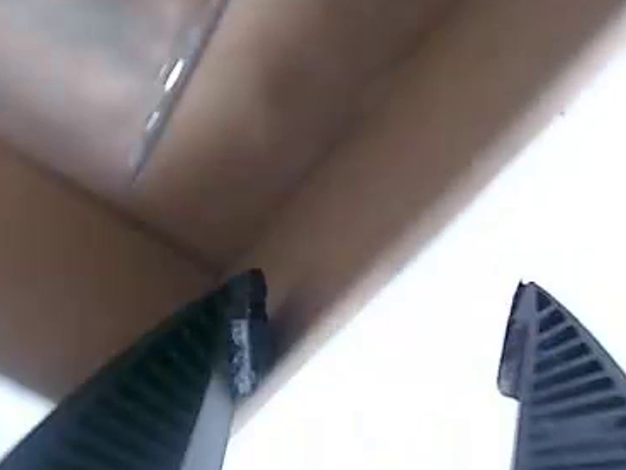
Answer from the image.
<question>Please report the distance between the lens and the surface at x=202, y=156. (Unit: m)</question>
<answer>I'd say 0.167 m.</answer>
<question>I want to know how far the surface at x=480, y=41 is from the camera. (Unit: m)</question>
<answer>0.130 m or so.</answer>
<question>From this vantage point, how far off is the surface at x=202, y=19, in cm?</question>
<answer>It's about 14.9 cm away.</answer>
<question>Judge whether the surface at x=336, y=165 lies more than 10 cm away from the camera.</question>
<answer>Yes.</answer>
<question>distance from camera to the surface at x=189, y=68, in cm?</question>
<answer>15.5 cm or so.</answer>
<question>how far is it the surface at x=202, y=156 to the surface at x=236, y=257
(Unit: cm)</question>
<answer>Just about 2.8 cm.</answer>
